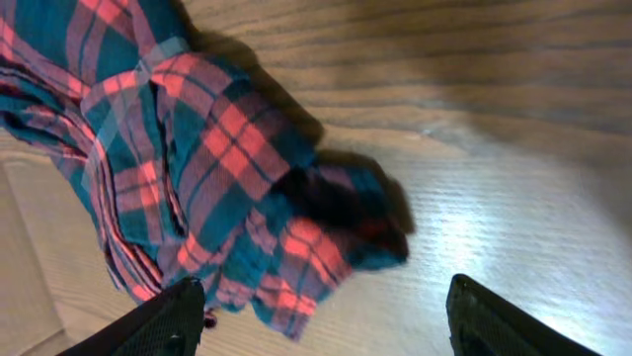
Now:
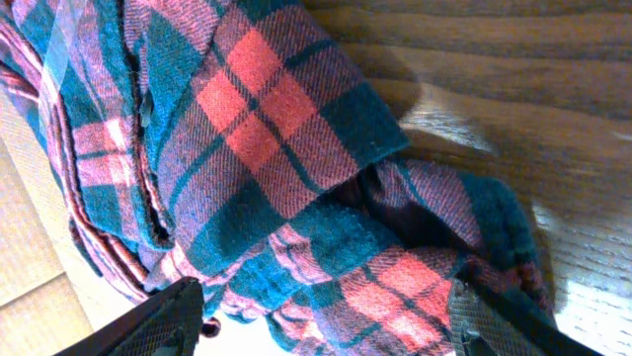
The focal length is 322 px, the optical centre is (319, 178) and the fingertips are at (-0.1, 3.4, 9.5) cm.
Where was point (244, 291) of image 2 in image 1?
[234, 277]
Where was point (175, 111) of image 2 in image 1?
[190, 150]
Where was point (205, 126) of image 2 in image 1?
[208, 155]
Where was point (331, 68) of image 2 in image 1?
[273, 120]
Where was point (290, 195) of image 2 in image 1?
[257, 186]
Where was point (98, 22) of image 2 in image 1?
[142, 107]
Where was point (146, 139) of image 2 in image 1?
[171, 170]
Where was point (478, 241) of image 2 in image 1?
[357, 200]
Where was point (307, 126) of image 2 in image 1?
[262, 149]
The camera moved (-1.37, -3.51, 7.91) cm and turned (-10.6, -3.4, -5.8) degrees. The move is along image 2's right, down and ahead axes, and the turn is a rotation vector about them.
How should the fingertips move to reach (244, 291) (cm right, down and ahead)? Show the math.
In image 1: (234, 277)
Lens distortion: small
Corrected for the turn = (234, 277) rotated by (10.6, 3.4, 5.8) degrees = (251, 206)
Disparity in y = 206 − 291 = -85 px
Pixels from centre = 206 − 178 = 28 px
Depth = (focal length × move down − pixels from centre × move ahead) / disparity = (322 × (-3.51) − 28 × 7.91) / (-85) = (-1130.22 − 221.48) / (-85) = -1351.7 / (-85) = 15.9 cm
Right of the camera = (x − centre x) × depth / focal length = (244 − 319) × 15.9 / 322 = -3.7 cm
Down from the camera = (y − centre y) × depth / focal length = (291 − 178) × 15.9 / 322 = 5.6 cm
From the fingertips = (right, down, depth) − fingertips = (-3.7, 5.6, 15.9) − (-0.1, 3.4, 9.5) = (-3.6, 2.2, 6.4) cm
If I closed now, would that point be between the fingertips? no
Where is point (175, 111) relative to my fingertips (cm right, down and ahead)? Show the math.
In image 1: (190, 150)
Lens distortion: small
Corrected for the turn = (190, 150) rotated by (10.6, 3.4, 5.8) degrees = (214, 77)
Disparity in x = 214 − 175 = 39 px
Pixels from centre = 214 − 319 = -105 px
Depth = (focal length × move right − pixels from centre × move ahead) / disparity = (322 × (-1.37) − (-105) × 7.91) / 39 = (-441.14 − (-830.55)) / 39 = 389.41 / 39 = 10.0 cm
Right of the camera = (x − centre x) × depth / focal length = (175 − 319) × 10.0 / 322 = -4.5 cm
Down from the camera = (y − centre y) × depth / focal length = (111 − 178) × 10.0 / 322 = -2.1 cm
From the fingertips = (right, down, depth) − fingertips = (-4.5, -2.1, 10.0) − (-0.1, 3.4, 9.5) = (-4.4, -5.5, 0.5) cm
If I closed now, would that point be between the fingertips? no
